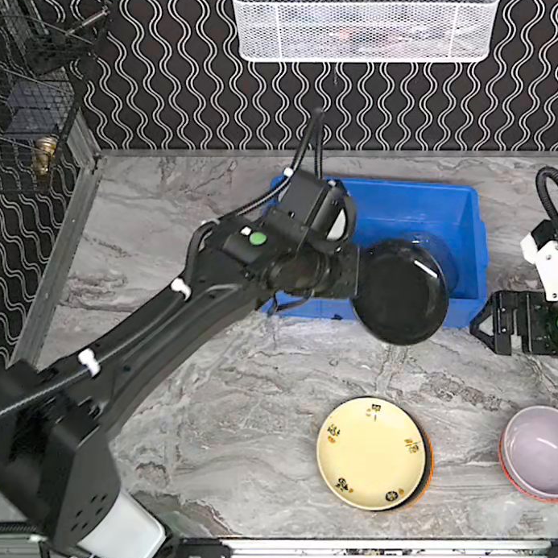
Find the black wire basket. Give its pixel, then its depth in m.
(1, 116), 0.952 m
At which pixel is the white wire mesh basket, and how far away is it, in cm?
(360, 10), 61.6 cm
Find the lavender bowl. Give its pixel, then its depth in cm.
(545, 452), 83.1 cm
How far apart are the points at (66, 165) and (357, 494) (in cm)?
84.6
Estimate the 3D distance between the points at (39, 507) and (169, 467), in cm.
42.9
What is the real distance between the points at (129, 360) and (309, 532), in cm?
46.3
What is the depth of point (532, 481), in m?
0.77
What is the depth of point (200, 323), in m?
0.52
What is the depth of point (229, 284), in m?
0.53
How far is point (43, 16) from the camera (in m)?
1.01
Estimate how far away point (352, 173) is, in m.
1.20
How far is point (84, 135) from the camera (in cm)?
120.7
